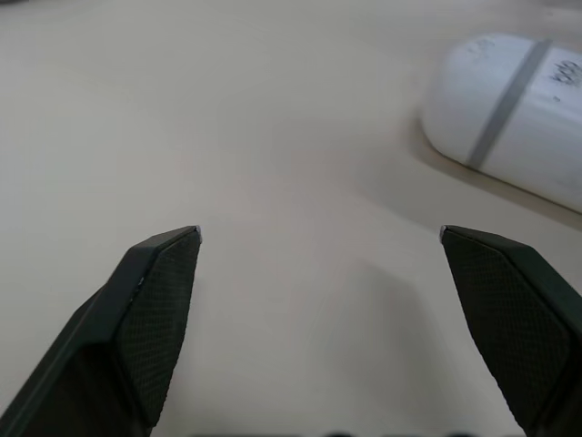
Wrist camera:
(1) ok so the surface at (444, 144) and the case seen at (518, 106), which one is further away from the camera in this shot
Solution: The surface at (444, 144) lies farther out.
(2) For this image, determine the depth of the surface at (562, 58). Measure in m. A rough figure will do.
Solution: 0.15 metres or so.
(3) camera to the surface at (468, 172) longer than camera to the surface at (113, 290)? Answer yes or no.
Solution: Yes
